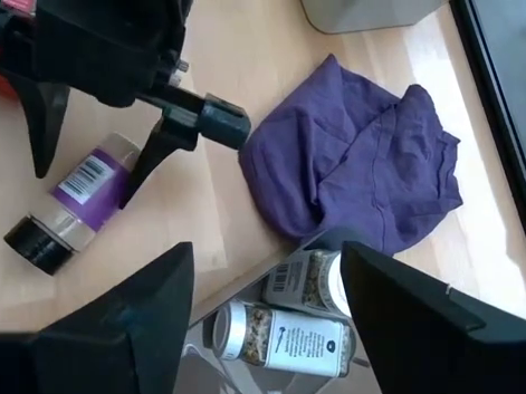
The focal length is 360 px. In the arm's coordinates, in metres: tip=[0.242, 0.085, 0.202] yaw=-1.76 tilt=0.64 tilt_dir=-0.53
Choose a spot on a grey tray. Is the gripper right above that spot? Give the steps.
Grey tray: at (211, 363)
Spot straight below the gripper: (183, 278)
Offset right in the image ≈ 0.026 m
Offset up in the image ≈ -0.069 m
Image right, in the arm's axes = (cos(yaw), sin(yaw)) = (cos(-1.76), sin(-1.76)) = (-0.188, -0.982)
Image up, in the arm's axes = (-sin(yaw), cos(yaw)) = (0.982, -0.188)
Move = offset right × image right + offset up × image up = 0.026 × (-0.188, -0.982) + (-0.069) × (0.982, -0.188) = (-0.073, -0.013) m
Goal = tip + move = (0.242, 0.085) + (-0.073, -0.013) = (0.169, 0.072) m
Length of the move = √((-0.073)² + (-0.013)²) = 0.074 m
Lined up (within 0.02 m)? 0.074 ≥ 0.02, so no
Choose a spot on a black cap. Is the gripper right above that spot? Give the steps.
Black cap: at (40, 244)
Spot straight below the gripper: (183, 278)
Offset right in the image ≈ -0.104 m
Offset up in the image ≈ 0.020 m
Image right, in the arm's axes = (cos(yaw), sin(yaw)) = (cos(-1.76), sin(-1.76)) = (-0.188, -0.982)
Image up, in the arm's axes = (-sin(yaw), cos(yaw)) = (0.982, -0.188)
Move = offset right × image right + offset up × image up = -0.104 × (-0.188, -0.982) + 0.020 × (0.982, -0.188) = (0.039, 0.098) m
Goal = tip + move = (0.242, 0.085) + (0.039, 0.098) = (0.281, 0.183) m
Length of the move = √(0.039² + 0.098²) = 0.105 m
Lined up (within 0.02 m)? 0.105 ≥ 0.02, so no
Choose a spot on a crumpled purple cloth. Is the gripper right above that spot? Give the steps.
Crumpled purple cloth: at (356, 145)
Spot straight below the gripper: (183, 278)
Offset right in the image ≈ 0.173 m
Offset up in the image ≈ 0.136 m
Image right, in the arm's axes = (cos(yaw), sin(yaw)) = (cos(-1.76), sin(-1.76)) = (-0.188, -0.982)
Image up, in the arm's axes = (-sin(yaw), cos(yaw)) = (0.982, -0.188)
Move = offset right × image right + offset up × image up = 0.173 × (-0.188, -0.982) + 0.136 × (0.982, -0.188) = (0.101, -0.195) m
Goal = tip + move = (0.242, 0.085) + (0.101, -0.195) = (0.343, -0.110) m
Length of the move = √(0.101² + (-0.195)²) = 0.220 m
Lined up (within 0.02 m)? 0.220 ≥ 0.02, so no
